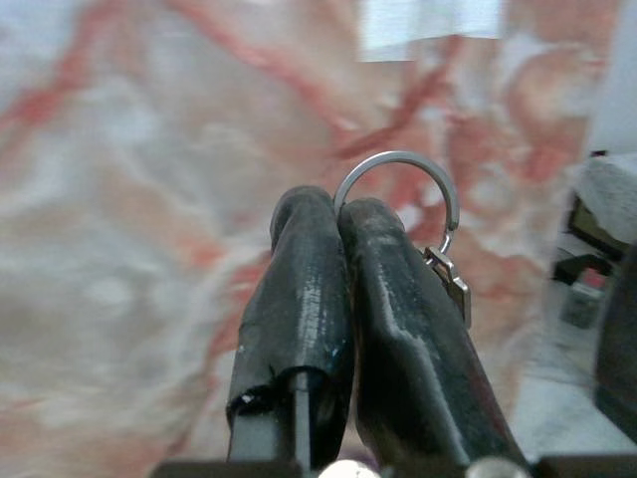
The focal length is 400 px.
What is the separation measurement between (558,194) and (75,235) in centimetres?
36.4

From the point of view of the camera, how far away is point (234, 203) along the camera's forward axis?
0.814 ft

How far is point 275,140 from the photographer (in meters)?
0.240

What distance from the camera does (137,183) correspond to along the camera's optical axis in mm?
224

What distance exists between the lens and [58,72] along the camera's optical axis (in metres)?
0.190

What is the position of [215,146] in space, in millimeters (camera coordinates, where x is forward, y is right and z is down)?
(230, -57, -48)

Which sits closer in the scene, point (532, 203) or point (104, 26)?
point (104, 26)

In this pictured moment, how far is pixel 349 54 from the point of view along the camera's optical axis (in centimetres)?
23.2

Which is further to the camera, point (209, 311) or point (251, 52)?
point (209, 311)

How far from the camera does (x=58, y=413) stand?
0.892 feet

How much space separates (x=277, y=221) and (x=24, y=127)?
17.2cm

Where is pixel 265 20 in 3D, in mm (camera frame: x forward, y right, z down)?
(210, -26, -110)

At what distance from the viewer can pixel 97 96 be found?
0.200 m

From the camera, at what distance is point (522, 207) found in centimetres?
33.3

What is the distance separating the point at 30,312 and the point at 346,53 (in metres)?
0.239

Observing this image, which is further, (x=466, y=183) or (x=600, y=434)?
(x=600, y=434)

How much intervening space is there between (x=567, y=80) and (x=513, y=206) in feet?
0.328
